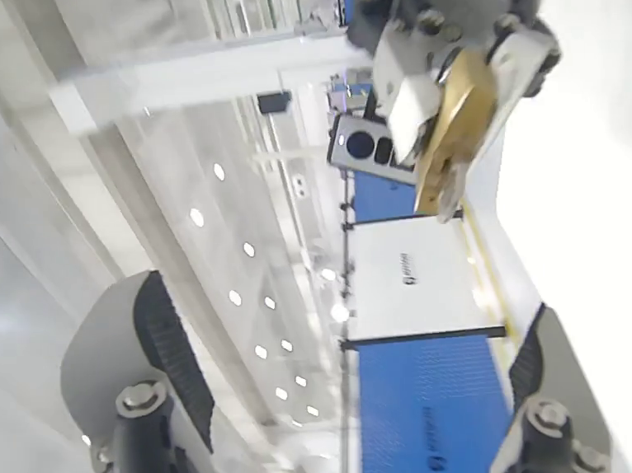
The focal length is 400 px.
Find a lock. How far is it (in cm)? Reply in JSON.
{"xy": [454, 143], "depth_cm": 12.1}
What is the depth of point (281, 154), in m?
5.271
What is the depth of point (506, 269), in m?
2.621
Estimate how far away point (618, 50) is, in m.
0.348
